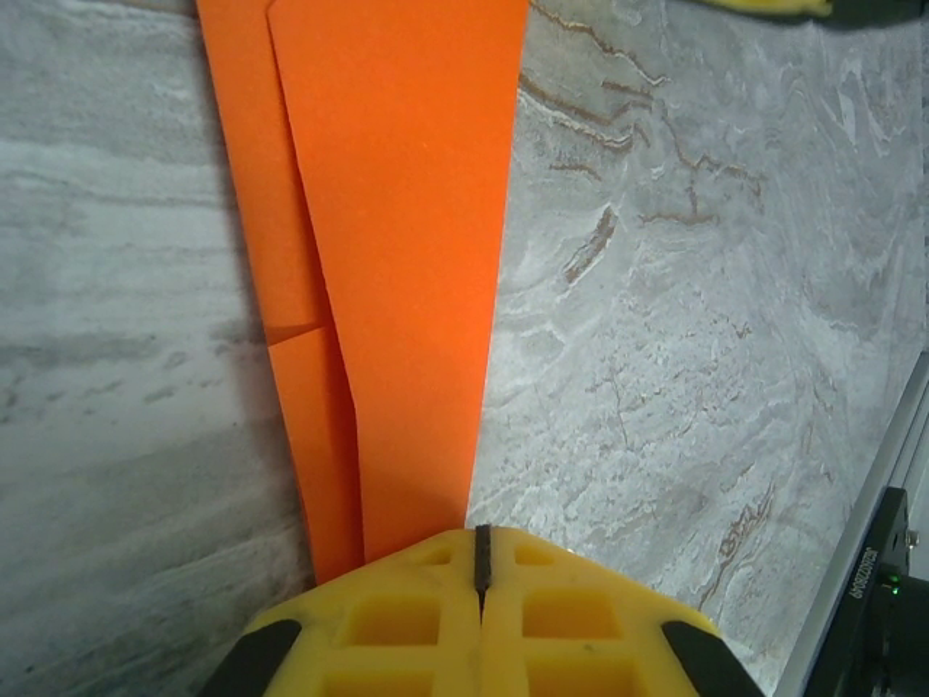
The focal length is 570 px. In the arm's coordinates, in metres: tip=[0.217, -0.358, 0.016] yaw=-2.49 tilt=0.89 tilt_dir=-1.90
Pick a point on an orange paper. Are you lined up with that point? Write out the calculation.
Orange paper: at (401, 86)
Going straight down, the gripper lands at: (453, 554)
Gap right in the picture ≈ -0.016 m
Gap up in the picture ≈ 0.073 m
Picture right, in the arm's axes = (cos(yaw), sin(yaw)) = (cos(-2.49), sin(-2.49)) = (-0.795, -0.606)
Picture up, in the arm's axes = (-sin(yaw), cos(yaw)) = (0.606, -0.795)
Move = gap right × picture right + gap up × picture up = -0.016 × (-0.795, -0.606) + 0.073 × (0.606, -0.795) = (0.057, -0.048) m
Target = tip + move = (0.217, -0.358) + (0.057, -0.048) = (0.274, -0.406) m
Distance to move = √(0.057² + (-0.048)²) = 0.075 m
Lined up (within 0.02 m)? 0.075 ≥ 0.02, so no
